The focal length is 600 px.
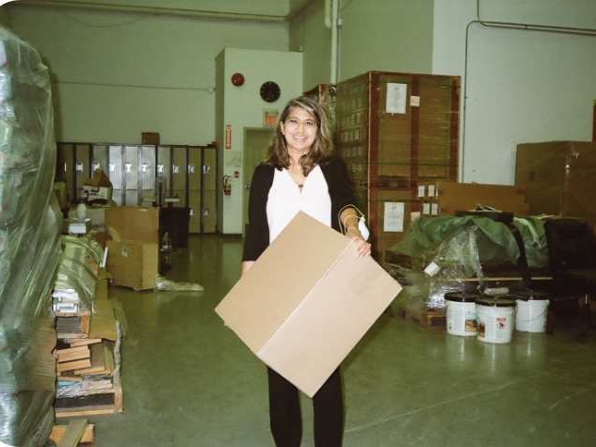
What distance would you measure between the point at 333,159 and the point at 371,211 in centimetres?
353

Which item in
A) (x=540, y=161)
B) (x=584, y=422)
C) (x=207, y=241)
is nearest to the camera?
(x=584, y=422)

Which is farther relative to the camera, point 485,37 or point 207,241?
point 207,241

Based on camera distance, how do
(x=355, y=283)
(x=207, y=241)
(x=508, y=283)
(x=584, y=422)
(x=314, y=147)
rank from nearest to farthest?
(x=355, y=283) < (x=314, y=147) < (x=584, y=422) < (x=508, y=283) < (x=207, y=241)

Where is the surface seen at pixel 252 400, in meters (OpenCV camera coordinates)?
(-0.23, 0.89, 3.00)

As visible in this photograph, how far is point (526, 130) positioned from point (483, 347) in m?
3.29

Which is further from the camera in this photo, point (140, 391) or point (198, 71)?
point (198, 71)

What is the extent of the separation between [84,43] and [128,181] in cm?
258

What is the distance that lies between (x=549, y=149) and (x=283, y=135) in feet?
14.8

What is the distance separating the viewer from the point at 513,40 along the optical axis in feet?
20.7

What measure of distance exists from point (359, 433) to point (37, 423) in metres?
1.30

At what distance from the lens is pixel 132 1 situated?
34.7ft

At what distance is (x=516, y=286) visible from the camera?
15.6ft

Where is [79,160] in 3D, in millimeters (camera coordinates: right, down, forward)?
(-3919, -1132, 10785)

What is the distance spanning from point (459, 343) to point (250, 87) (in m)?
7.71

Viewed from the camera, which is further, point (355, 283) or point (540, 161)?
point (540, 161)

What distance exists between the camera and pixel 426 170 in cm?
561

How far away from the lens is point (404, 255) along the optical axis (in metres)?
5.13

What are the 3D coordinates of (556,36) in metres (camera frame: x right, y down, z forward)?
(2.80, -2.03, 6.42)

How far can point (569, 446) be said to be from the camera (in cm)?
252

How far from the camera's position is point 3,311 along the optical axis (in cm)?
178

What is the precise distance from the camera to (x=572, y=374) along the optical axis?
3462mm

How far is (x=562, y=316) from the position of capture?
15.5 ft
